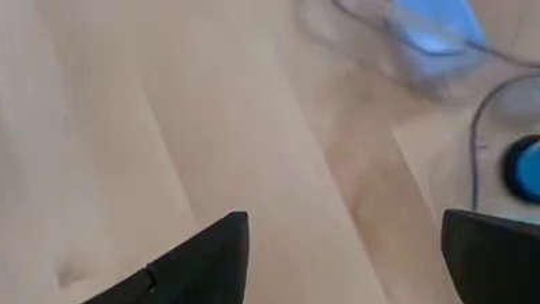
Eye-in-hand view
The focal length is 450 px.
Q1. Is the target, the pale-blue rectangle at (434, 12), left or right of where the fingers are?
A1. Right.

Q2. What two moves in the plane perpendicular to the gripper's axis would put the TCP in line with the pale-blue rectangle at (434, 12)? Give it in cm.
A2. Shift 6.7 cm right and 4.3 cm up.

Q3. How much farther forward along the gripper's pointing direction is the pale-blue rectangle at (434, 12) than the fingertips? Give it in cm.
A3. Around 19.3 cm forward.

